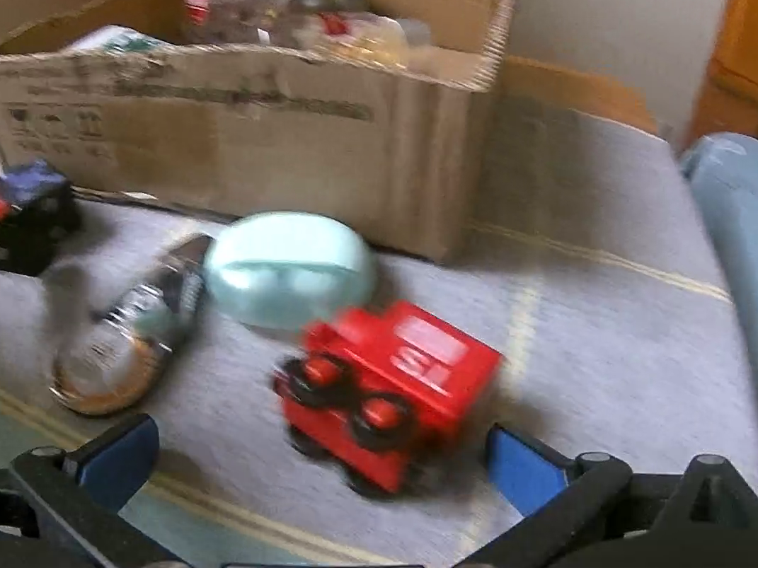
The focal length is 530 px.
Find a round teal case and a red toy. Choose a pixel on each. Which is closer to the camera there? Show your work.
Round teal case: pixel (279, 270), depth ≈ 17.9 cm
Red toy: pixel (381, 395), depth ≈ 13.1 cm
Compare the depths: 13.1 < 17.9
Closer: red toy
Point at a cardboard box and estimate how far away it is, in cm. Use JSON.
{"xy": [228, 129], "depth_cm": 19.2}
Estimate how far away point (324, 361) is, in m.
0.137
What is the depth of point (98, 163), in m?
0.227
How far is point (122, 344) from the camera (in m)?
0.169
